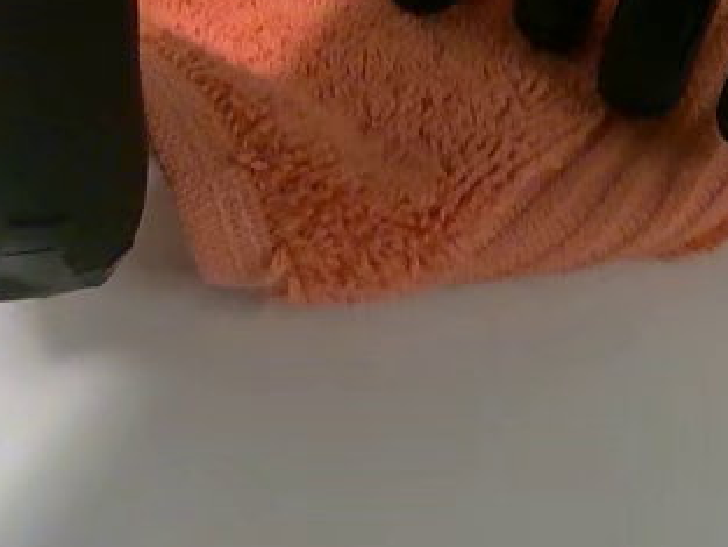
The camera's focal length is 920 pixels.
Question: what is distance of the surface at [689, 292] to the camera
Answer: 14 cm

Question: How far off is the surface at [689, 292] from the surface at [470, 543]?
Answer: 6 cm

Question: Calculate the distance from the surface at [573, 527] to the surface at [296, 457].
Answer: 3 cm

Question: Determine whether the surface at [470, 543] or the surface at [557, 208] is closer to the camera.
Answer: the surface at [470, 543]

